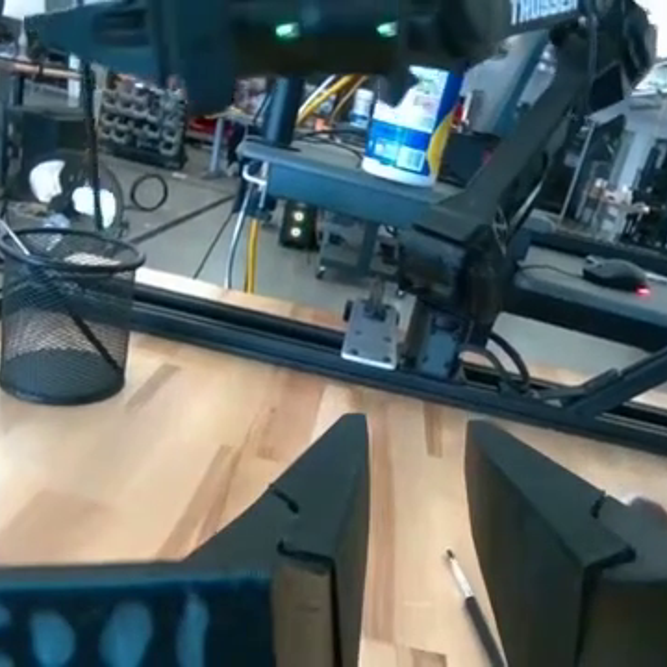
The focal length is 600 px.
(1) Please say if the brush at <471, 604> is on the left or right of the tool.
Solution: right
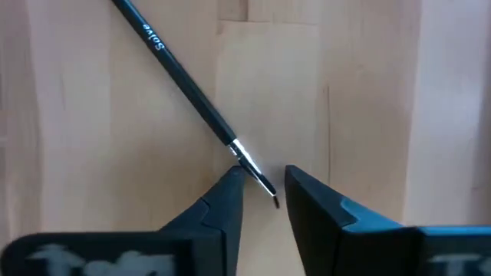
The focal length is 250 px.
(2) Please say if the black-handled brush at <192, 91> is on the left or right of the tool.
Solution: left
